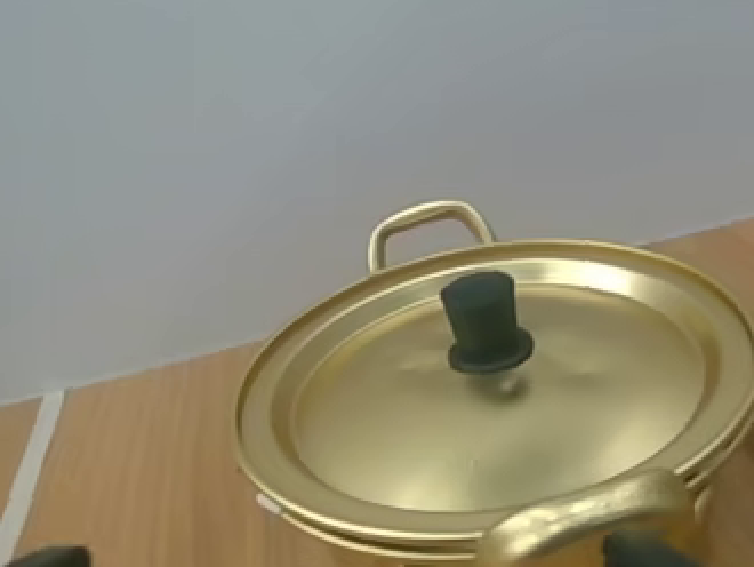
**I need to know whether the black knob is narrow enough for fingers that open to 0.048 m. Is it?
A: No
B: Yes**
B

**Tell me which way the black knob should move sideways to be centred in the frame.
A: right
B: left**
B

